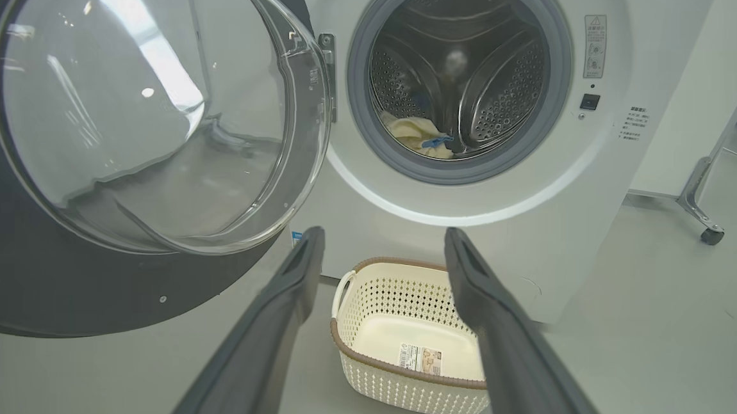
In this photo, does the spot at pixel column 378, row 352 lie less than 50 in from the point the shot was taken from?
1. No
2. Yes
2. Yes
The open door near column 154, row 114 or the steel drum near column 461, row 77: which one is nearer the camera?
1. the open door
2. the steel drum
1. the open door
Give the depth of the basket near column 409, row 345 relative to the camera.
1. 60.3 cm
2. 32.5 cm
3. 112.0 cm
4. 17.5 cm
1. 60.3 cm
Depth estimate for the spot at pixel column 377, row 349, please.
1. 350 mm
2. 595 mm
2. 595 mm
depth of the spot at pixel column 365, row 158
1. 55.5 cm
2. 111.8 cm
1. 55.5 cm
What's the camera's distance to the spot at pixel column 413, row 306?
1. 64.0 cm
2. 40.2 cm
1. 64.0 cm
